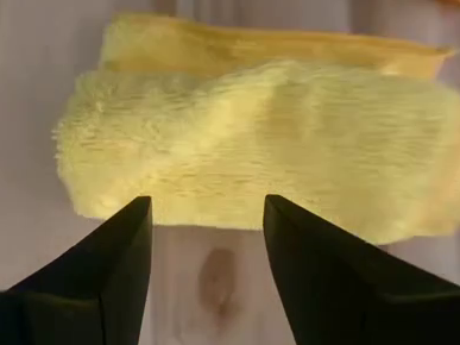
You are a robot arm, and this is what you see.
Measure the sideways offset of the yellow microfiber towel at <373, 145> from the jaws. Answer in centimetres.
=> right 6.1cm
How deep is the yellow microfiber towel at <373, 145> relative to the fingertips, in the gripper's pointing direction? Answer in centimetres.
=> about 3.3cm
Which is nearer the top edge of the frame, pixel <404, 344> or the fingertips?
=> the fingertips
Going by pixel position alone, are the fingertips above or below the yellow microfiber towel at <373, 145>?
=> below
